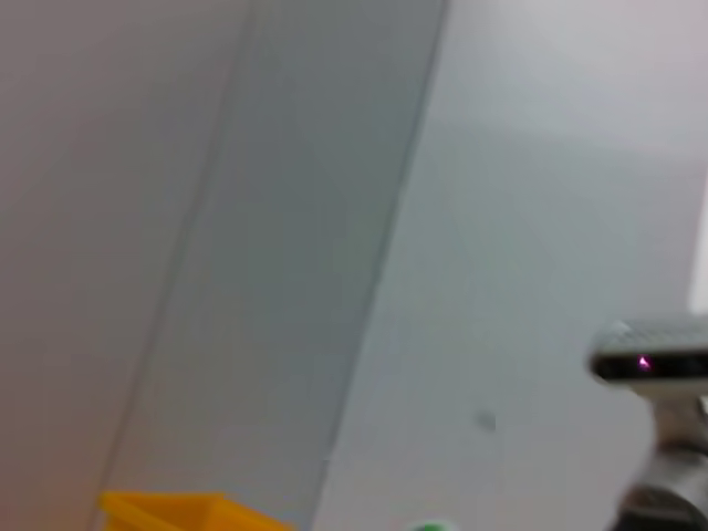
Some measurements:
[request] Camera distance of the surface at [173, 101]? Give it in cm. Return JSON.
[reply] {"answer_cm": 58.2}
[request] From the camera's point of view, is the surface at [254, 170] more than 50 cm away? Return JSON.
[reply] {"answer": true}
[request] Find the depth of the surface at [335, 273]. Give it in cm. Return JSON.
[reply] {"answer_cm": 88.3}
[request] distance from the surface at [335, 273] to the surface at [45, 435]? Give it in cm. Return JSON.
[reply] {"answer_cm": 44.2}
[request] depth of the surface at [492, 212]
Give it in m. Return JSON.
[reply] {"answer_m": 0.943}
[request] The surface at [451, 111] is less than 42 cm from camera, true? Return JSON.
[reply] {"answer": false}
